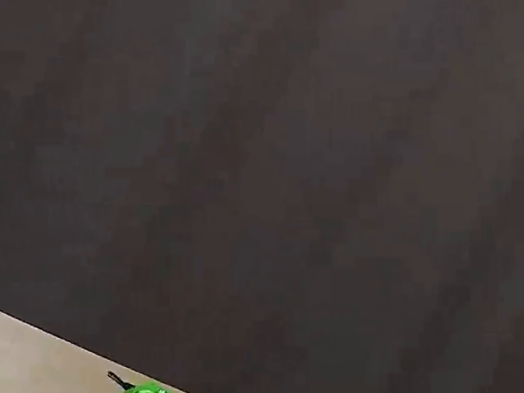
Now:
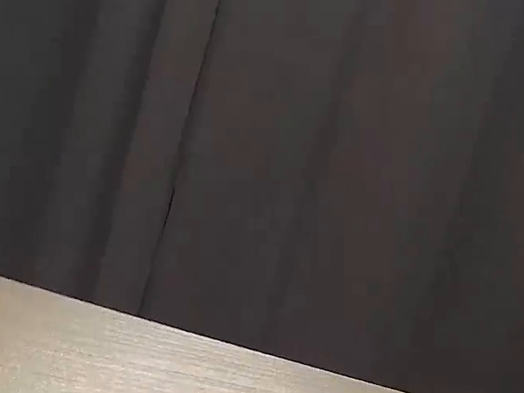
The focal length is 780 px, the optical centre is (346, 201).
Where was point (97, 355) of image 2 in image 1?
out of view
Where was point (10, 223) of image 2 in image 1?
out of view
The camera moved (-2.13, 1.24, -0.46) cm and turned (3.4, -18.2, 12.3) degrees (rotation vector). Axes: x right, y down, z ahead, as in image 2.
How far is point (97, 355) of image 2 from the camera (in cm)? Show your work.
In image 1: out of view, so can't triangulate
Depth by eye ≈ 42.1 cm
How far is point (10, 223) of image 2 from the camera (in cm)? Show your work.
In image 1: out of view, so can't triangulate
Depth by eye ≈ 113.7 cm
